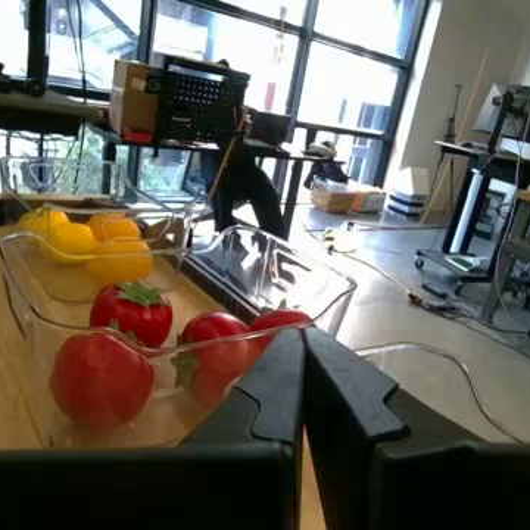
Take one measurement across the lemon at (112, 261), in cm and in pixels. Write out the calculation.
True span ≈ 7.2 cm
Endpoints: (85, 267), (151, 255)
Span in pixels = √((151 - 85)² + (267 - 255)²) = 67 px
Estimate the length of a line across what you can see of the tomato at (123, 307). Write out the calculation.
True span ≈ 6.4 cm
Endpoints: (96, 297), (171, 324)
Span in pixels = √((171 - 96)² + (324 - 297)²) = 80 px
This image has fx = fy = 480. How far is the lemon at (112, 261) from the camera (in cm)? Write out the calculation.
Distance = focal length × true span / span in pixels = 480 × 7.2 / 67 = 51.6 cm
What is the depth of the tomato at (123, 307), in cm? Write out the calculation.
Distance = focal length × true span / span in pixels = 480 × 6.4 / 80 = 38.4 cm
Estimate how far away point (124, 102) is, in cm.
238.1
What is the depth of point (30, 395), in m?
0.358
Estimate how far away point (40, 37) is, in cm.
135.8
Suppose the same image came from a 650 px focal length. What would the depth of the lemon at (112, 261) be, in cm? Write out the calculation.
Distance = focal length × true span / span in pixels = 650 × 7.2 / 67 = 69.9 cm
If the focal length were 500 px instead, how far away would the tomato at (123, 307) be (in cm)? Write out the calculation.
Distance = focal length × true span / span in pixels = 500 × 6.4 / 80 = 40.0 cm
